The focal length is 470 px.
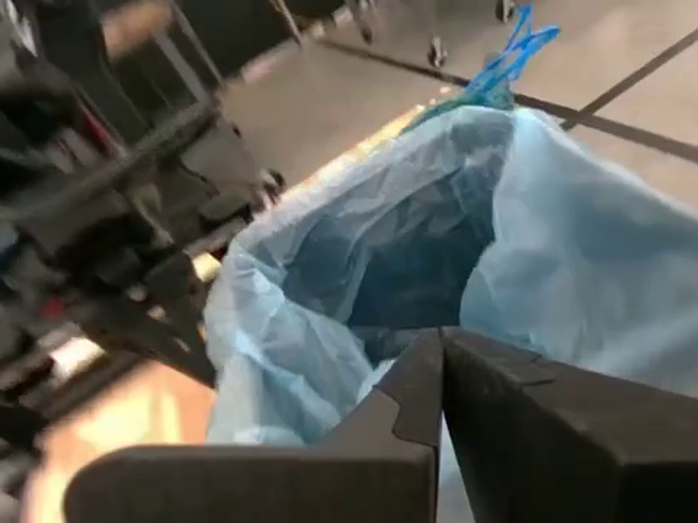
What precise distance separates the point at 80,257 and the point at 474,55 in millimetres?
2935

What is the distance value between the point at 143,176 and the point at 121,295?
70 millimetres

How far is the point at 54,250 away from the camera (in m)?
0.258

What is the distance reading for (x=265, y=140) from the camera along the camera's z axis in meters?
3.223

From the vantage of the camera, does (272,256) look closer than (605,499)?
No

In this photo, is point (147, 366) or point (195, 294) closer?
point (195, 294)

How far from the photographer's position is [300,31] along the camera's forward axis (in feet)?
14.393

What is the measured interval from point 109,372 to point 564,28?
2.858m

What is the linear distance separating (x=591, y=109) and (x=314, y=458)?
7.546 feet

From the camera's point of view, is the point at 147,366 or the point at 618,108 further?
the point at 618,108

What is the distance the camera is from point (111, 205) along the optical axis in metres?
0.257

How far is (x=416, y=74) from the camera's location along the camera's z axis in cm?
294.1

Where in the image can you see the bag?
(509, 249)

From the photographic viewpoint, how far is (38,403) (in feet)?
2.305

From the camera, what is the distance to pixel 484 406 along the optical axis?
7.1 cm

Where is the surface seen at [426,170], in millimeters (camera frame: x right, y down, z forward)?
(45, -52, 269)

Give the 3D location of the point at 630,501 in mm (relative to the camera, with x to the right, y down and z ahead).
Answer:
(23, 20, 37)

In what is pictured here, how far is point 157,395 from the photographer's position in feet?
2.036
